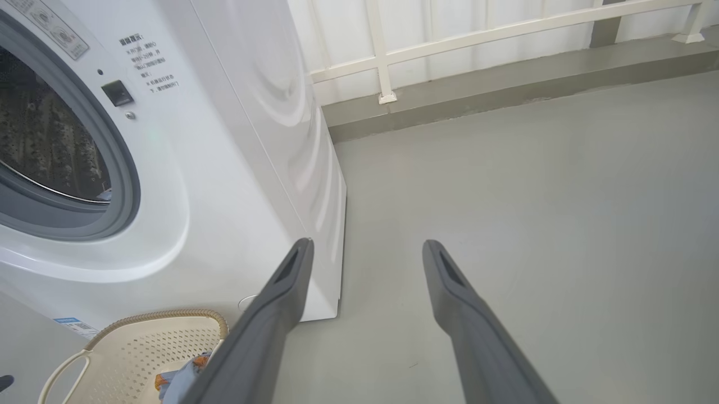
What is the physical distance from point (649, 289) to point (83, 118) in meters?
0.76

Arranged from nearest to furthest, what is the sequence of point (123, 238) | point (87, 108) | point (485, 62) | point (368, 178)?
point (87, 108)
point (123, 238)
point (368, 178)
point (485, 62)

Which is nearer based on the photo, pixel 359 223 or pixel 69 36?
pixel 69 36

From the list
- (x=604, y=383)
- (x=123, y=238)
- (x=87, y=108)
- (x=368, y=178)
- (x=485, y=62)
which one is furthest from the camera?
(x=485, y=62)

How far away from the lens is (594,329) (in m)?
0.38

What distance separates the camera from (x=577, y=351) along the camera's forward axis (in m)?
0.36

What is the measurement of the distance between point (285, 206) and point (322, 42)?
0.80 meters

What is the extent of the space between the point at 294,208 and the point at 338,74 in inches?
28.27

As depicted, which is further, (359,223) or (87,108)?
(359,223)

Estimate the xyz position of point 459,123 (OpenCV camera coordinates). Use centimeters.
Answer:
(33.8, -25.4, 91.2)

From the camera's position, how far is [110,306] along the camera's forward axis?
0.47 m

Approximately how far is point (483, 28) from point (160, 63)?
104.0cm

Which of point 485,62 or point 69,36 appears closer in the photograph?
point 69,36

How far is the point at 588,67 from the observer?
0.86 meters

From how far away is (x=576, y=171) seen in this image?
618 mm

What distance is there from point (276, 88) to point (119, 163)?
21.5 cm

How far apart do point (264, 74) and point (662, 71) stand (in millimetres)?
1199

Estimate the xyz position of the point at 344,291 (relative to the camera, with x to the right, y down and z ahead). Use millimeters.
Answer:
(-28, 182, 540)

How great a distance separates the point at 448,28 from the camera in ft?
3.05

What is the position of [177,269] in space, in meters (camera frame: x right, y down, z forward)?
(-0.266, 0.103, 0.398)

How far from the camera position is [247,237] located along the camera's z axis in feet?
1.15

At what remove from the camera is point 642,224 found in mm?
474

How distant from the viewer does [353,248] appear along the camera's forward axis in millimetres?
619
